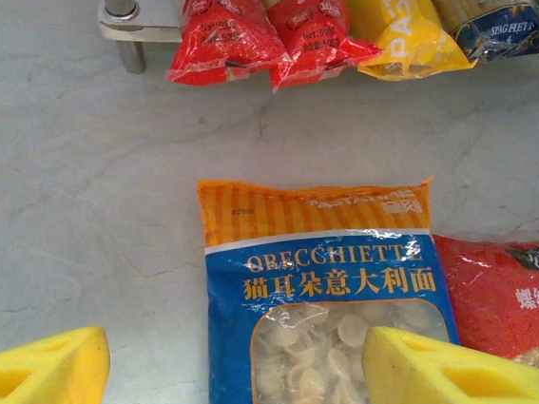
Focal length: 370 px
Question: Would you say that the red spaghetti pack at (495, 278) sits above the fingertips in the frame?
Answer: yes

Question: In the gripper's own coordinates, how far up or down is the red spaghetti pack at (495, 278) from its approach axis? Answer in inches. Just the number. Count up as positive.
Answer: -3

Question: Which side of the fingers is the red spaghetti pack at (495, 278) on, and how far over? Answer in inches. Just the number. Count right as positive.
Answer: +7

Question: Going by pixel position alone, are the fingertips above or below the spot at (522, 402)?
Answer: above

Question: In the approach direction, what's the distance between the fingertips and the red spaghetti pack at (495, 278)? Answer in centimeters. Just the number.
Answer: 14

